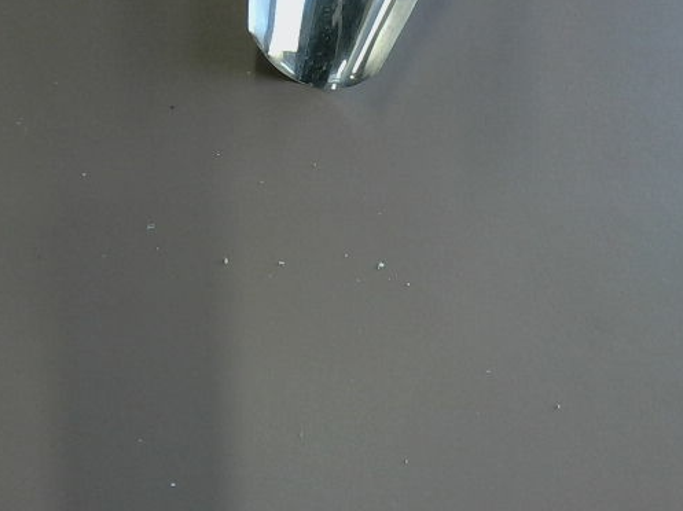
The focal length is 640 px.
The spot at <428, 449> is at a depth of 33.8 cm.
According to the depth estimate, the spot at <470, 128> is 32.7 cm from the camera.
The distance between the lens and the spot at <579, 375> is 33.6 cm.
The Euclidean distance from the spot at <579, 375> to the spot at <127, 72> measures 28.3 cm.
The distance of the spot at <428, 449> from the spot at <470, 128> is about 17.0 cm.
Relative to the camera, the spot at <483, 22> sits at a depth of 32.4 cm.
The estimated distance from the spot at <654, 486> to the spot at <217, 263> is 26.1 cm.
